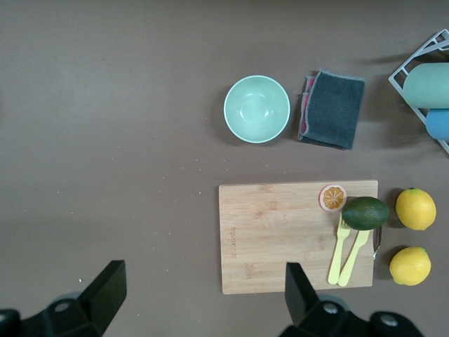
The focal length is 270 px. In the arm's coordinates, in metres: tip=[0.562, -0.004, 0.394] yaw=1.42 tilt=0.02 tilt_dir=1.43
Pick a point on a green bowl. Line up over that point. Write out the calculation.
Green bowl: pixel (256, 102)
Where the gripper would land: (214, 176)
Error right in the image ≈ 0.084 m
Error up in the image ≈ 0.146 m
Image right, in the arm's axes = (cos(yaw), sin(yaw)) = (cos(1.42), sin(1.42)) = (0.150, 0.989)
Image up, in the arm's axes = (-sin(yaw), cos(yaw)) = (-0.989, 0.150)
Move = error right × image right + error up × image up = 0.084 × (0.150, 0.989) + 0.146 × (-0.989, 0.150) = (-0.132, 0.105) m
Goal = tip + move = (0.562, -0.004) + (-0.132, 0.105) = (0.430, 0.101) m
Length of the move = √((-0.132)² + 0.105²) = 0.169 m
Lined up to begin with (within 0.02 m)? 0.169 ≥ 0.02, so no
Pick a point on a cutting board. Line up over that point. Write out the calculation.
Cutting board: pixel (275, 225)
Where the gripper would land: (214, 176)
Error right in the image ≈ 0.123 m
Error up in the image ≈ -0.102 m
Image right, in the arm's axes = (cos(yaw), sin(yaw)) = (cos(1.42), sin(1.42)) = (0.150, 0.989)
Image up, in the arm's axes = (-sin(yaw), cos(yaw)) = (-0.989, 0.150)
Move = error right × image right + error up × image up = 0.123 × (0.150, 0.989) + (-0.102) × (-0.989, 0.150) = (0.119, 0.106) m
Goal = tip + move = (0.562, -0.004) + (0.119, 0.106) = (0.681, 0.102) m
Length of the move = √(0.119² + 0.106²) = 0.159 m
Lined up to begin with (within 0.02 m)? 0.159 ≥ 0.02, so no
